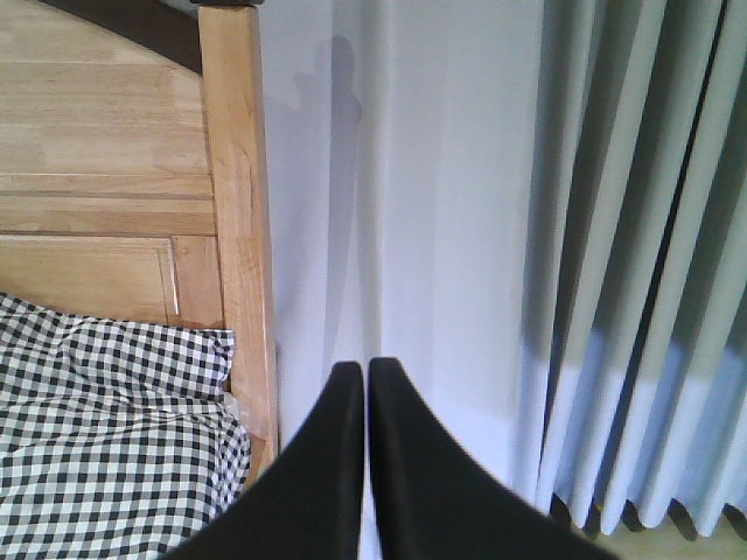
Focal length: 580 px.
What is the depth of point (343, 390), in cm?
10.2
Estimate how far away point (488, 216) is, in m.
0.891
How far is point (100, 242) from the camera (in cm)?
81.7
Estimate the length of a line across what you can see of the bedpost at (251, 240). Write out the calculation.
Actual span ≈ 7.0 cm
Edges: (219, 243), (269, 239)
Span in the image = √((269 - 219)² + (243 - 239)²) = 50 px
